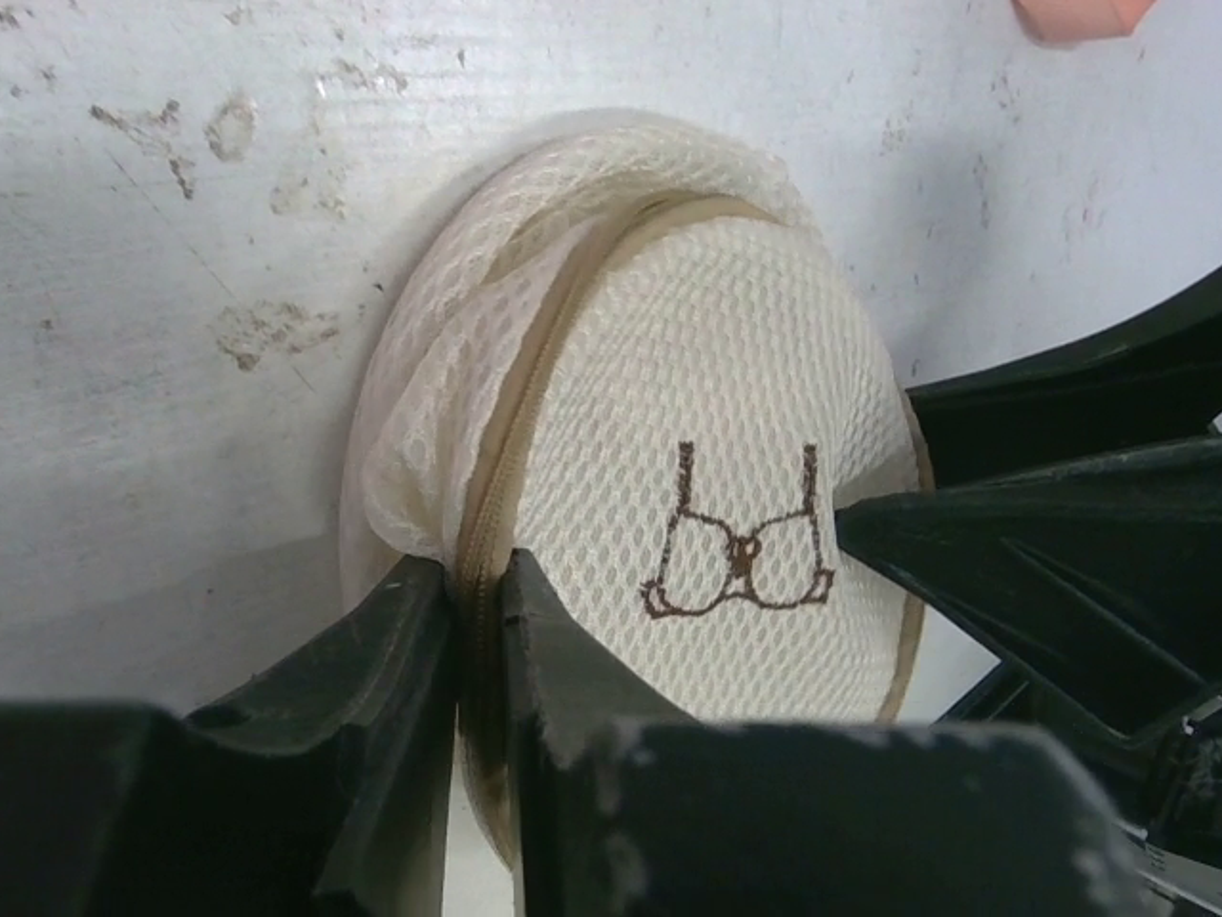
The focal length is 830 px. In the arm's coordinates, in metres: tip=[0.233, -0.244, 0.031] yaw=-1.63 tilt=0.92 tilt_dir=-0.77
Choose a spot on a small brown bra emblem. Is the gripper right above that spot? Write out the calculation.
Small brown bra emblem: pixel (741, 545)
Going straight down, the gripper lands at: (406, 532)
Offset right in the picture ≈ 0.067 m
Offset up in the picture ≈ -0.008 m
Picture right, in the arm's axes = (cos(yaw), sin(yaw)) = (cos(-1.63), sin(-1.63)) = (-0.059, -0.998)
Picture up, in the arm's axes = (-sin(yaw), cos(yaw)) = (0.998, -0.059)
Move = offset right · picture right + offset up · picture up = 0.067 · (-0.059, -0.998) + (-0.008) · (0.998, -0.059) = (-0.012, -0.066) m
New position = tip + move = (0.233, -0.244) + (-0.012, -0.066) = (0.221, -0.310) m
Length of the move = √((-0.012)² + (-0.066)²) = 0.067 m
Lined up (within 0.02 m)? 0.067 ≥ 0.02, so no
